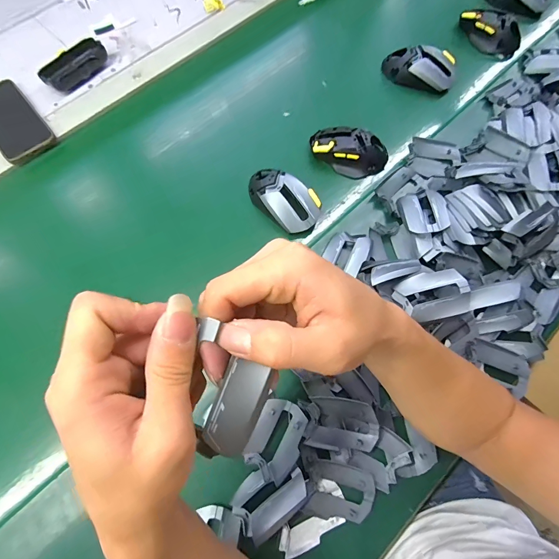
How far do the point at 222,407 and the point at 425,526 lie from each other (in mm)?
391

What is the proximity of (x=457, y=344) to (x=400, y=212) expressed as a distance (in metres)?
0.187

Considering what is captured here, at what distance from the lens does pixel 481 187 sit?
44.5 centimetres

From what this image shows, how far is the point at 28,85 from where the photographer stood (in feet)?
1.904

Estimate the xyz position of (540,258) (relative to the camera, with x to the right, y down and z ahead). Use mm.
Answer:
(346, -27, 451)

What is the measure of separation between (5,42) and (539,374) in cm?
105.0

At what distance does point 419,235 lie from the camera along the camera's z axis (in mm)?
448

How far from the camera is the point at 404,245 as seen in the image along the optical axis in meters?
0.457

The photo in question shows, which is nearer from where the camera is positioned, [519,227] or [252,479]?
[252,479]

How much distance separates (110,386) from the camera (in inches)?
5.92

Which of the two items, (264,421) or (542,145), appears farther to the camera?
(542,145)

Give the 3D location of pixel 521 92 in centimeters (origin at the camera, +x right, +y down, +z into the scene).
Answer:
(39.9, -30.7, 57.2)

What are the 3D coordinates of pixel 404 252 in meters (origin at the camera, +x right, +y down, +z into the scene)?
(0.167, -0.034, 0.457)

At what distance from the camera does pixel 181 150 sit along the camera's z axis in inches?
22.79

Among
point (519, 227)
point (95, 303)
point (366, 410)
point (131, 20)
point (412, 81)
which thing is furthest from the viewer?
point (131, 20)

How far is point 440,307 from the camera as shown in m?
0.382

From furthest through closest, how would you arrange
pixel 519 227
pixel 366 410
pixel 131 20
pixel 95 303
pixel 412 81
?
pixel 131 20 → pixel 412 81 → pixel 519 227 → pixel 366 410 → pixel 95 303

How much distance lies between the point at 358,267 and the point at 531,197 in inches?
9.95

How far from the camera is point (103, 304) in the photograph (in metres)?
0.153

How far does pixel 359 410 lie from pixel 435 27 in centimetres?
118.4

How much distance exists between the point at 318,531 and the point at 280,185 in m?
0.414

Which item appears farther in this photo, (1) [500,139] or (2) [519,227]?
(1) [500,139]

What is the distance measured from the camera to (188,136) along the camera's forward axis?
1.860ft
